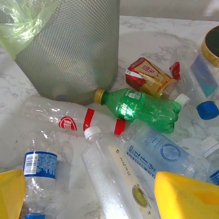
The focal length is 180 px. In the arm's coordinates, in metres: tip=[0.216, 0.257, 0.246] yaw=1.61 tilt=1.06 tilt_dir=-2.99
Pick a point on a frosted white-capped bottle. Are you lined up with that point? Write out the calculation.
Frosted white-capped bottle: pixel (116, 178)
Where the gripper would land if lowered vertically: (115, 214)
Error right in the picture ≈ 0.006 m
Error up in the picture ≈ 0.044 m
Picture right, in the arm's axes = (cos(yaw), sin(yaw)) = (cos(1.61), sin(1.61)) = (-0.039, 0.999)
Picture up, in the arm's axes = (-sin(yaw), cos(yaw)) = (-0.999, -0.039)
Move = error right × picture right + error up × picture up = 0.006 × (-0.039, 0.999) + 0.044 × (-0.999, -0.039) = (-0.044, 0.004) m
Target = tip + move = (0.216, 0.257) + (-0.044, 0.004) = (0.172, 0.261) m
Distance to move = √((-0.044)² + 0.004²) = 0.044 m
Lined up (within 0.02 m)? 0.044 ≥ 0.02, so no
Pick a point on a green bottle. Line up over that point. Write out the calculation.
Green bottle: pixel (143, 107)
Where the gripper would land if lowered vertically: (115, 214)
Error right in the picture ≈ 0.062 m
Error up in the picture ≈ 0.163 m
Picture right, in the arm's axes = (cos(yaw), sin(yaw)) = (cos(1.61), sin(1.61)) = (-0.039, 0.999)
Picture up, in the arm's axes = (-sin(yaw), cos(yaw)) = (-0.999, -0.039)
Move = error right × picture right + error up × picture up = 0.062 × (-0.039, 0.999) + 0.163 × (-0.999, -0.039) = (-0.165, 0.056) m
Target = tip + move = (0.216, 0.257) + (-0.165, 0.056) = (0.051, 0.313) m
Distance to move = √((-0.165)² + 0.056²) = 0.174 m
Already lined up (within 0.02 m)? 0.174 ≥ 0.02, so no
